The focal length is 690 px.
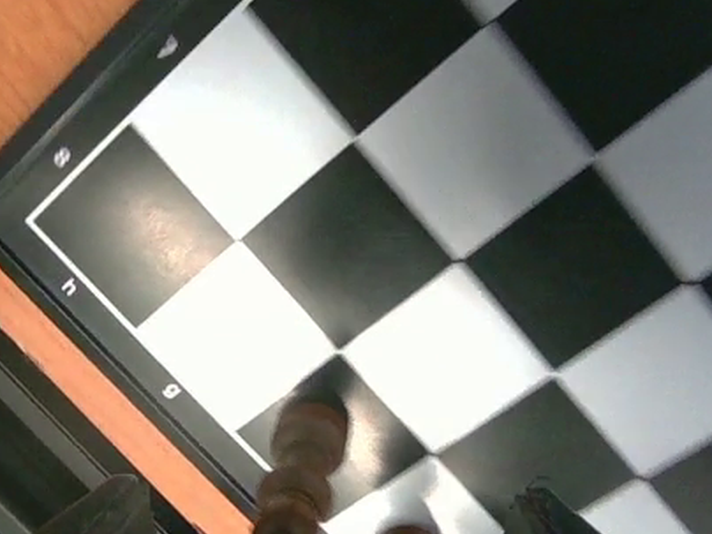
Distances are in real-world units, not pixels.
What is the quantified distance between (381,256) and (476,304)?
22 millimetres

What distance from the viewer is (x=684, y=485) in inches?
5.89

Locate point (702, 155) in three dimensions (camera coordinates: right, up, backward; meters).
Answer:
(0.063, 0.020, -0.129)

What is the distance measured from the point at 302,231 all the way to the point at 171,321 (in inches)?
1.40

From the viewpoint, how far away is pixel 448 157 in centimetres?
13.3

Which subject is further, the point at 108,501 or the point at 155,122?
the point at 155,122

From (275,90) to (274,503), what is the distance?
77 millimetres

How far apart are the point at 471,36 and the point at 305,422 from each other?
8.3 centimetres

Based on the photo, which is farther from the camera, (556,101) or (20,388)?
(20,388)

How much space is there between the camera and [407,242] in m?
0.138

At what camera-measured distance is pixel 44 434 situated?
0.207m

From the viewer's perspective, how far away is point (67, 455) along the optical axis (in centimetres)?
20.8

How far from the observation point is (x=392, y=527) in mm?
159

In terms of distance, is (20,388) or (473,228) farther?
(20,388)

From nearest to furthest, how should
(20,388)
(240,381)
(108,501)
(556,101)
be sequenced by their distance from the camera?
(108,501), (556,101), (240,381), (20,388)

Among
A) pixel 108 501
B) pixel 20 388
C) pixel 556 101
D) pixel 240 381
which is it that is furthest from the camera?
pixel 20 388

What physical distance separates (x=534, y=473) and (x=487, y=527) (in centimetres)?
1.8

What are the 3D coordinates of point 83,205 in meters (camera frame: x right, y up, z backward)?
(-0.057, 0.013, -0.141)

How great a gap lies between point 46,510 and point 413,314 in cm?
13.7

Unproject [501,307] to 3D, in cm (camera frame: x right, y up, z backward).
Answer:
(2.9, -0.8, -14.1)

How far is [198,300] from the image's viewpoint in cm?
14.6

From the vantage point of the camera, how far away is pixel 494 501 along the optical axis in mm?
155

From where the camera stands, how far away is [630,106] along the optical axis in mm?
127
